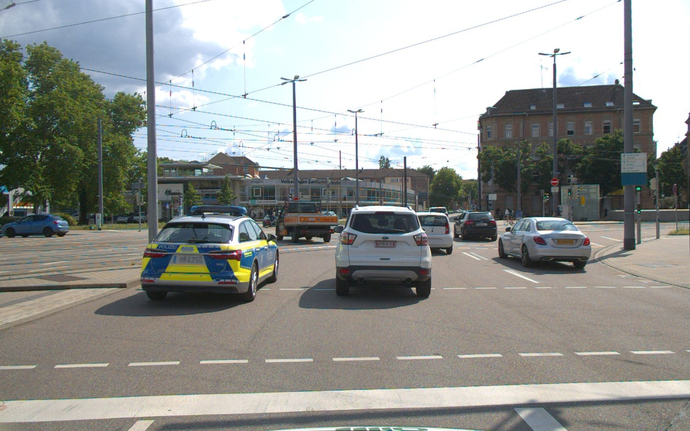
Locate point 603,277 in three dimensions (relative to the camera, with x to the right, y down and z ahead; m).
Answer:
(6.46, 1.58, 14.79)

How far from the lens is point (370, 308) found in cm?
962

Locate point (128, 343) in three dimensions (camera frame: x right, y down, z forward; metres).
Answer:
(-2.59, 1.47, 6.78)

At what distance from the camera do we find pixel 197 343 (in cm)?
676

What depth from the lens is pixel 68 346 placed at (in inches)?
258

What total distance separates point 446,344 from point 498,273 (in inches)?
347

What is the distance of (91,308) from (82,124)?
6233 cm

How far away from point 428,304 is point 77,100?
2737 inches

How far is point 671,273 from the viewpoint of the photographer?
15.2 m

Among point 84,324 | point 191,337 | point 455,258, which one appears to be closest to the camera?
point 191,337

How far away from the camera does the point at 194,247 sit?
9051 mm

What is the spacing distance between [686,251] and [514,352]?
1752 centimetres

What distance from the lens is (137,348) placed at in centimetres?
656

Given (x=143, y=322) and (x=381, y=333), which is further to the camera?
(x=143, y=322)

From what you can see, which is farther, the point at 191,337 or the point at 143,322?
the point at 143,322

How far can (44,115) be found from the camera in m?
61.8

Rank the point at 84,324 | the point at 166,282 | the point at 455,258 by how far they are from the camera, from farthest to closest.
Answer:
the point at 455,258 > the point at 166,282 > the point at 84,324

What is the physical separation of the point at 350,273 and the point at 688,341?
511 cm

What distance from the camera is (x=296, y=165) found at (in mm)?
56436

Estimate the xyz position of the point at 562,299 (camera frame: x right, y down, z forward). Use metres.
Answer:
(3.96, 1.56, 10.82)

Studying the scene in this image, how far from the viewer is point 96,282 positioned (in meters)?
11.7

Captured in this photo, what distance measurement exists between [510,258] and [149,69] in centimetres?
1262
